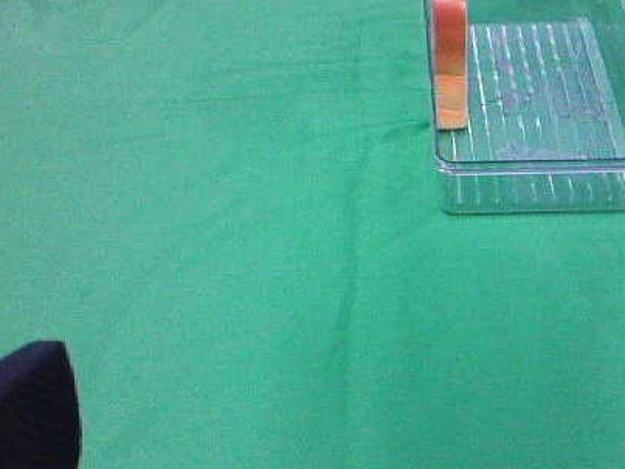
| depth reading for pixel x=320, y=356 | 39.8 centimeters |
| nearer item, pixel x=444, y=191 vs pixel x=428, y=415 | pixel x=428, y=415 |
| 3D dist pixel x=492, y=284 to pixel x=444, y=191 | 6.1 centimeters |
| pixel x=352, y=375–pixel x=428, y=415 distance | 4.3 centimeters |
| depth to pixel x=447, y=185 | 43.1 centimeters |
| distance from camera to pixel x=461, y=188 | 43.3 centimeters |
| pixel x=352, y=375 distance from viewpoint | 39.1 centimeters |
